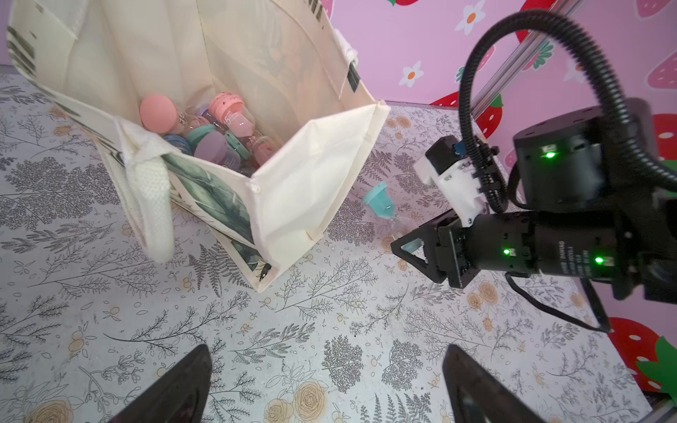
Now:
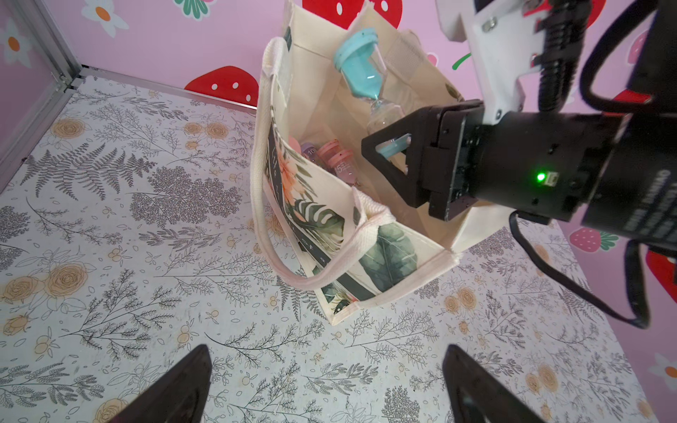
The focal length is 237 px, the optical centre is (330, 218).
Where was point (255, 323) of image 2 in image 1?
[167, 310]
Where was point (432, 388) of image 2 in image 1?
[373, 329]
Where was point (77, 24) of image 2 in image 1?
out of view
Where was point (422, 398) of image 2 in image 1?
[364, 341]
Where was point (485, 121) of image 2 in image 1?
moved
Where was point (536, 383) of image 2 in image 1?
[478, 300]
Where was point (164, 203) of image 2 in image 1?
[32, 202]
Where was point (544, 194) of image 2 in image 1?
moved
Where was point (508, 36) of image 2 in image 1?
moved
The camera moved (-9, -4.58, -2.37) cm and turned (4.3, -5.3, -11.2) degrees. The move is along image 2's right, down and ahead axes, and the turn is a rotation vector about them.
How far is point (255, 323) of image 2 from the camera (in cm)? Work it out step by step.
In image 1: (167, 310)
Lens distortion: small
With the camera's turn undone = (167, 310) rotated by (-4.3, 5.3, 11.2) degrees = (178, 294)
Parallax in x = 178 − 255 = -77 px
Pixels from centre = 178 − 330 = -152 px
Depth = (focal length × move right − pixels from centre × move ahead) / parallax = (237 × (-9) − (-152) × (-2.37)) / (-77) = (-2133 − 360.24) / (-77) = -2493.24 / (-77) = 32.4 cm
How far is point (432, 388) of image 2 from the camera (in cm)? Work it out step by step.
In image 1: (373, 329)
Lens distortion: small, but non-square pixels can throw off triangulation
Estimated depth ≈ 35.0 cm
